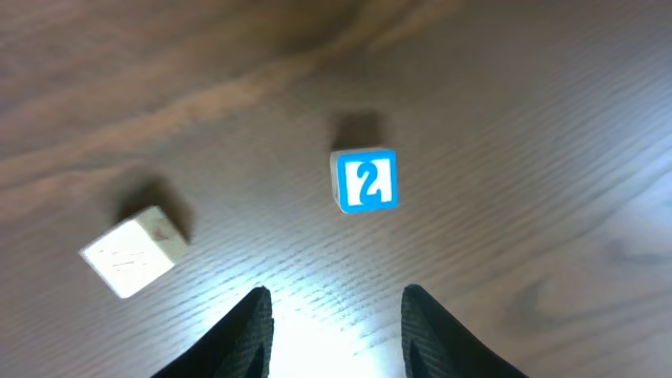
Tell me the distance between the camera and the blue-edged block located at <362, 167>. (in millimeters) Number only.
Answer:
169
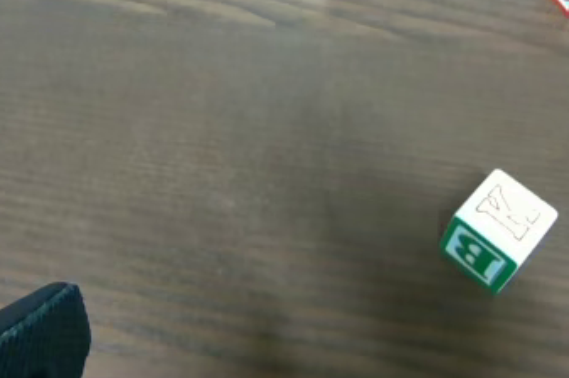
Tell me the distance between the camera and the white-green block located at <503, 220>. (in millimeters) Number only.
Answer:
206
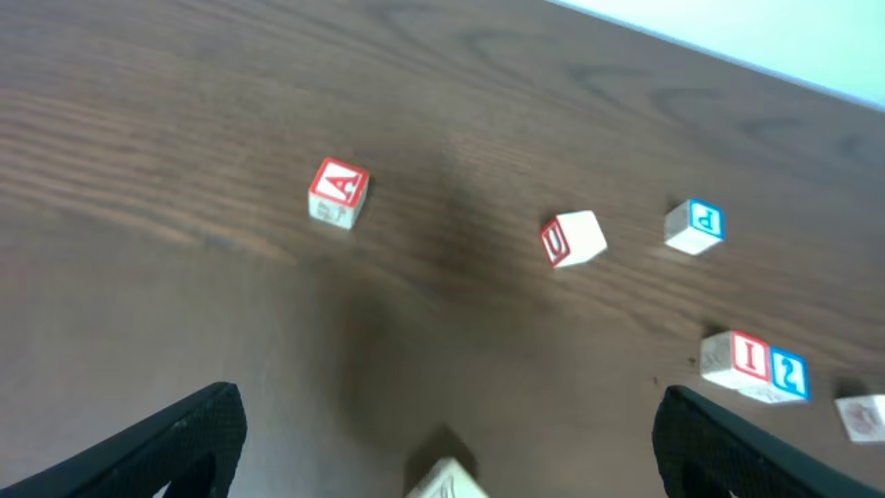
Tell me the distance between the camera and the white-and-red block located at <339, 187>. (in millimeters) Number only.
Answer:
280
